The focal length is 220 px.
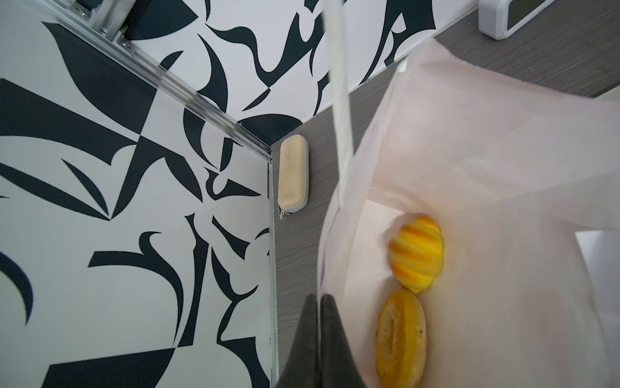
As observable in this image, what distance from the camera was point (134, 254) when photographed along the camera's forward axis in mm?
341

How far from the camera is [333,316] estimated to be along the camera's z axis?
0.257 ft

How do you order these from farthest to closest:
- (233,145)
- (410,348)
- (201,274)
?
(233,145), (201,274), (410,348)

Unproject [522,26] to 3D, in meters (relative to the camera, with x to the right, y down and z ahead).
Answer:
(0.346, -0.251, 0.364)

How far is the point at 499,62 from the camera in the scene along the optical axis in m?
0.366

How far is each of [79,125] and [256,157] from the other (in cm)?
39.0

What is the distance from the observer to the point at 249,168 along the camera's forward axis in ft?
2.091

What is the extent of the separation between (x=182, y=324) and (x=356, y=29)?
625 millimetres

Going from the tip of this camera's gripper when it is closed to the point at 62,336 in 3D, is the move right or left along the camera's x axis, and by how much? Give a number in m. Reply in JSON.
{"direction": "left", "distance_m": 0.301}

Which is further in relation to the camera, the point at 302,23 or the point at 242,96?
the point at 242,96

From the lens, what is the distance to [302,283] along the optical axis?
430 mm

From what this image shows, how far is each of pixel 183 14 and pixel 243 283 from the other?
51.9cm

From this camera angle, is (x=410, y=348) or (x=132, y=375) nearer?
(x=410, y=348)

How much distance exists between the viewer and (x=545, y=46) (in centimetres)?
33.5

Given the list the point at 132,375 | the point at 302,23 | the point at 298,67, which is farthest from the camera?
the point at 298,67

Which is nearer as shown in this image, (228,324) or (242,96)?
(228,324)

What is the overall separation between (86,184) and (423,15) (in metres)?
0.675

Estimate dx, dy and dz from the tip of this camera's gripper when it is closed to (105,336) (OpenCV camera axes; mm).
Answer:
(-279, 134, 190)

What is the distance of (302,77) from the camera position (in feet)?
1.769

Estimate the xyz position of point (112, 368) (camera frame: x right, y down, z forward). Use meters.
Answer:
(-0.266, 0.220, 0.280)

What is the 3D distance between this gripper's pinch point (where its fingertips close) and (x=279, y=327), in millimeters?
397

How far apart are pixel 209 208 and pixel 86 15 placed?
14.86 inches

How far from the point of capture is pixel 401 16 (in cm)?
45.8

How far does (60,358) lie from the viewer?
9.82 inches

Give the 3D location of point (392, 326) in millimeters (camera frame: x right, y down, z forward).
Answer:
(76, 135, 221)

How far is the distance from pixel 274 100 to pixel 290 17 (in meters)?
0.186

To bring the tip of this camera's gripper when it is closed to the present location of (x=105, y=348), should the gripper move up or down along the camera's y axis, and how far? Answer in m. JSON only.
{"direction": "down", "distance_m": 0.146}
